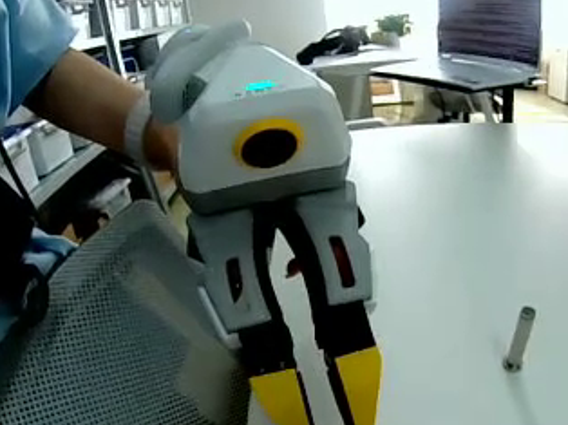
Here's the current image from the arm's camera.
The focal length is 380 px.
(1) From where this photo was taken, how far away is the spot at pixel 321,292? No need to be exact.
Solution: In this image, the depth of the spot at pixel 321,292 is roughly 0.17 m.
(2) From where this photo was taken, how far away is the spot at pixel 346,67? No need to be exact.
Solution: In this image, the depth of the spot at pixel 346,67 is roughly 2.17 m.
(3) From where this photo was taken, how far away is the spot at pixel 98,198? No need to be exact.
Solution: In this image, the depth of the spot at pixel 98,198 is roughly 1.81 m.
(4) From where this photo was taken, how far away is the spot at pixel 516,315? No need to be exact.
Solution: In this image, the depth of the spot at pixel 516,315 is roughly 0.28 m.
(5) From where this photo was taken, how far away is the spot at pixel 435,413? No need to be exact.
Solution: In this image, the depth of the spot at pixel 435,413 is roughly 0.22 m.
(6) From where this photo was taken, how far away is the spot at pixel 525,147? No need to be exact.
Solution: In this image, the depth of the spot at pixel 525,147 is roughly 0.60 m.
